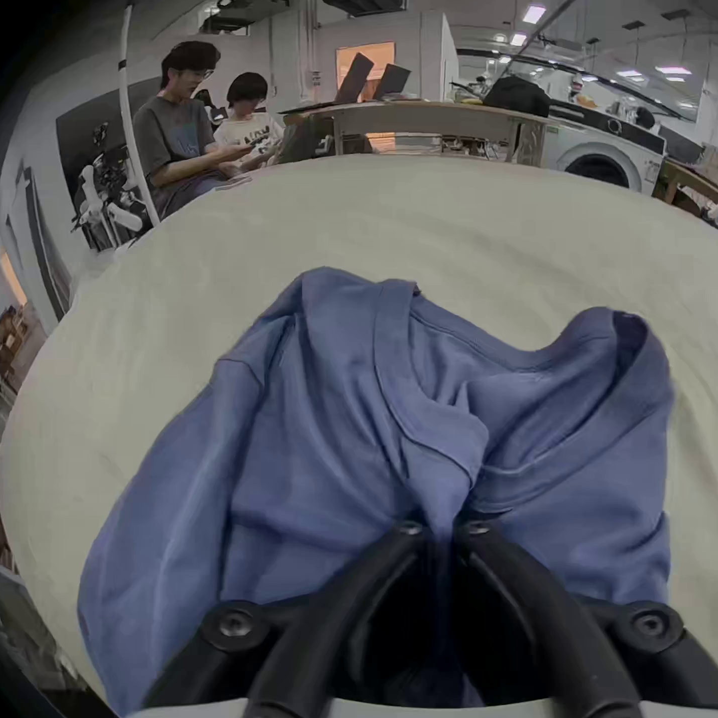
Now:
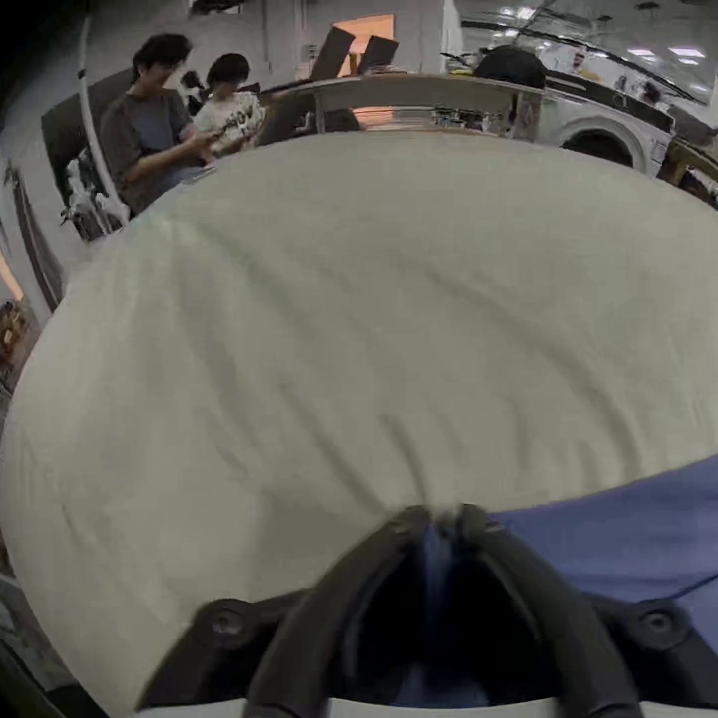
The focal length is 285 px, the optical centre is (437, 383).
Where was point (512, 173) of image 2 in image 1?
[539, 194]
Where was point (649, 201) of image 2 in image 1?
[649, 217]
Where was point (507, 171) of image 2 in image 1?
[534, 192]
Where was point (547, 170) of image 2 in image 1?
[565, 192]
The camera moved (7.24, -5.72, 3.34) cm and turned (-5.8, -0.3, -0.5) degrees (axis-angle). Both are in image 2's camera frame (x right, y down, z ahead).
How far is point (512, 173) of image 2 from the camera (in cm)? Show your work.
In image 1: (539, 194)
Lens distortion: too large to triangulate
Depth by eye ≈ 33.3 cm
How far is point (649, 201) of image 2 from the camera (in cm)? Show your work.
In image 1: (649, 217)
Lens distortion: too large to triangulate
Depth by eye ≈ 38.1 cm
